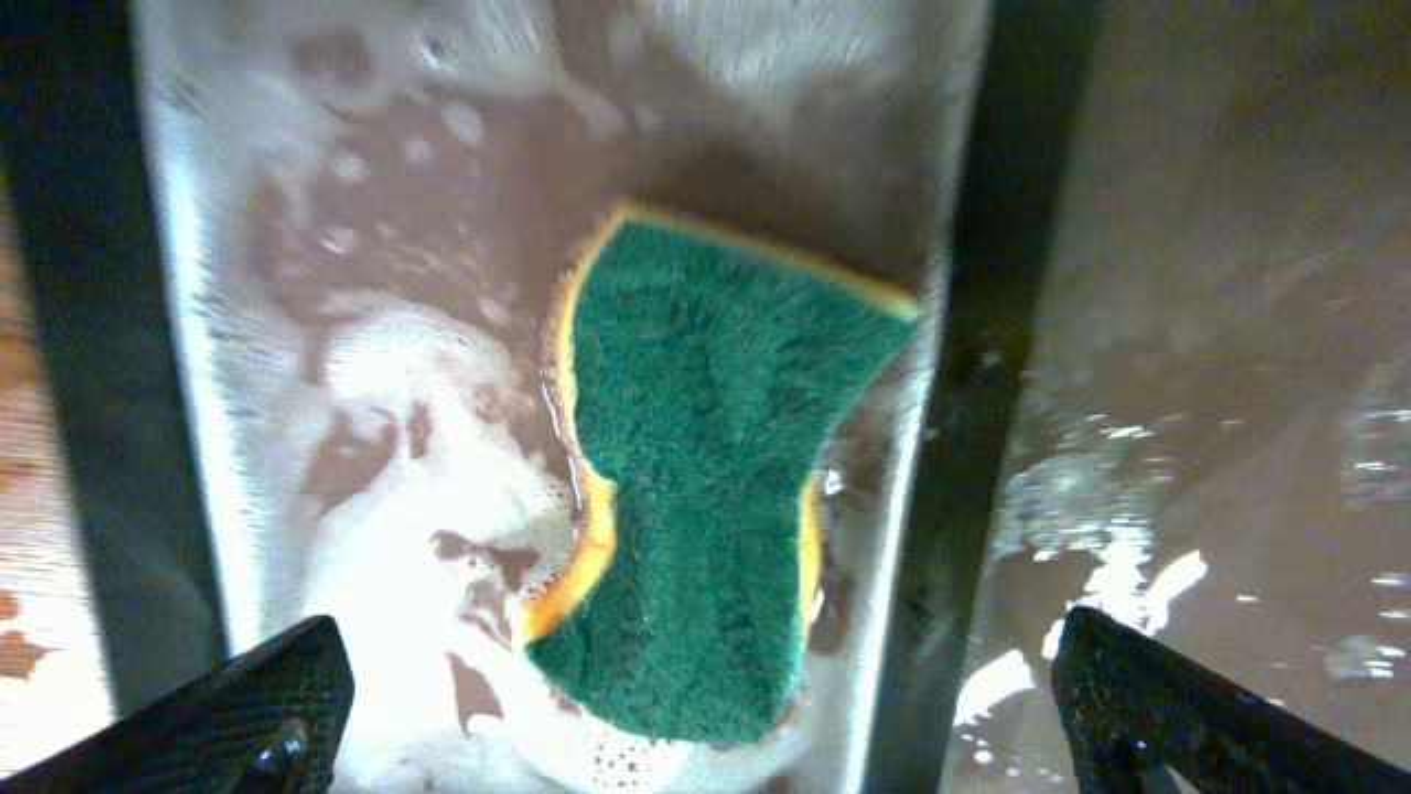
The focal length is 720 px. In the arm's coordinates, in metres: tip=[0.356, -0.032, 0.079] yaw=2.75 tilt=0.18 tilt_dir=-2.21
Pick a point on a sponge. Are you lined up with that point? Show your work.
Sponge: at (706, 508)
Where the gripper would land: (692, 481)
Error right in the picture ≈ 0.004 m
Error up in the picture ≈ -0.006 m
Picture right, in the arm's axes = (cos(yaw), sin(yaw)) = (cos(2.75), sin(2.75)) = (-0.924, 0.382)
Picture up, in the arm's axes = (-sin(yaw), cos(yaw)) = (-0.382, -0.924)
Move = error right * picture right + error up * picture up = 0.004 * (-0.924, 0.382) + (-0.006) * (-0.382, -0.924) = (-0.001, 0.007) m
Target = tip + move = (0.356, -0.032) + (-0.001, 0.007) = (0.355, -0.025) m
Length of the move = sqrt((-0.001)^2 + 0.007^2) = 0.007 m
Lined up (within 0.02 m)? 0.007 < 0.02, so yes
